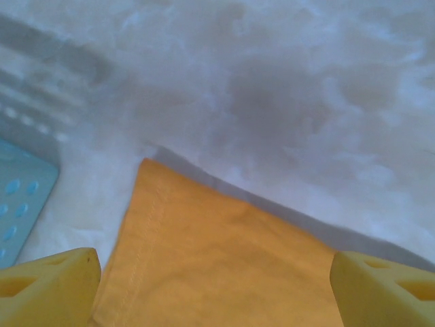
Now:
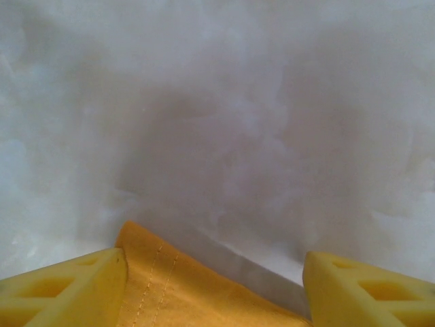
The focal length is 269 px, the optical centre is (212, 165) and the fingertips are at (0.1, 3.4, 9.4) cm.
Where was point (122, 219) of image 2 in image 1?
[144, 159]
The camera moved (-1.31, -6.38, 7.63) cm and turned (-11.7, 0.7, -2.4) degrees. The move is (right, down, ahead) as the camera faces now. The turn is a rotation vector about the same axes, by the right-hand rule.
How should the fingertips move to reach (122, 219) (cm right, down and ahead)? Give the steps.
Match in image 1: (144, 159)
Lens distortion: small
Without the rotation = (144, 159) rotated by (11.7, -0.7, 2.4) degrees = (140, 100)
Shift in y = 100 - 219 = -119 px
Pixels from centre = 100 - 165 = -65 px
Depth = (focal length × move down - pixels from centre × move ahead) / shift = (269 × (-6.38) - (-65) × 7.63) / (-119) = (-1716.22 - (-495.95)) / (-119) = -1220.27 / (-119) = 10.3 cm
Right of the camera = (x - centre x) × depth / focal length = (122 - 212) × 10.3 / 269 = -3.4 cm
Down from the camera = (y - centre y) × depth / focal length = (219 - 165) × 10.3 / 269 = 2.1 cm
From the fingertips = (right, down, depth) - fingertips = (-3.4, 2.1, 10.3) - (0.1, 3.4, 9.4) = (-3.5, -1.3, 0.9) cm
Between the fingers? maybe
